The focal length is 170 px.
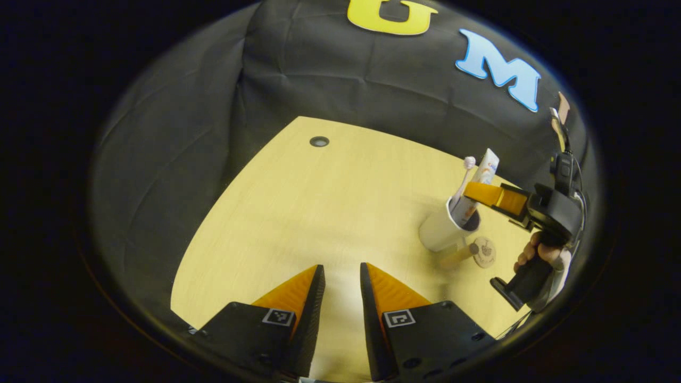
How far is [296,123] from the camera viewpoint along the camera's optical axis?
23.76 inches

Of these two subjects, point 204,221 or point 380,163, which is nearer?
point 204,221

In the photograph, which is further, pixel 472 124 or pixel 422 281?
pixel 472 124

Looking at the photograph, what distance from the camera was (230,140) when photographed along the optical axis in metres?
0.695

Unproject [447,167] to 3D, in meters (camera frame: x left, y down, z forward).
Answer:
(-0.389, -0.110, 0.527)

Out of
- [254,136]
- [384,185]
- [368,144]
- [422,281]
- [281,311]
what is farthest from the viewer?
[254,136]

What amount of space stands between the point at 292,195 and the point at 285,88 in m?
0.563

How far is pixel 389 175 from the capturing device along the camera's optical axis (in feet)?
1.512

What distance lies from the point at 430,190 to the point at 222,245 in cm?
54.8

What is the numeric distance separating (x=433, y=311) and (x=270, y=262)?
0.289 metres

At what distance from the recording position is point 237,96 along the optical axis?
1.915 feet

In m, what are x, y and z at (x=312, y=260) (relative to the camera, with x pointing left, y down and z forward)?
(0.052, 0.137, 0.289)

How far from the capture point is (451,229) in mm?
252

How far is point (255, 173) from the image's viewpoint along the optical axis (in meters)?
0.412

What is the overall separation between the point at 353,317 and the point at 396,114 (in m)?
0.717

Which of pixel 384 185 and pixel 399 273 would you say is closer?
pixel 399 273

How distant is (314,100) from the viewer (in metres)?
0.596

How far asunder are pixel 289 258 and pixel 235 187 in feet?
0.811

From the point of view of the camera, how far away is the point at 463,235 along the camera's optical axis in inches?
9.50

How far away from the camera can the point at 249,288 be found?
0.232m

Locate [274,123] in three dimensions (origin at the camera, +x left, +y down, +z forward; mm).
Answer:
(320, -386, 708)

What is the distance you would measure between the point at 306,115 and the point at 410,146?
0.459m

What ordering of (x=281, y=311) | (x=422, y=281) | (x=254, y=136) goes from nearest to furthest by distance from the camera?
1. (x=281, y=311)
2. (x=422, y=281)
3. (x=254, y=136)
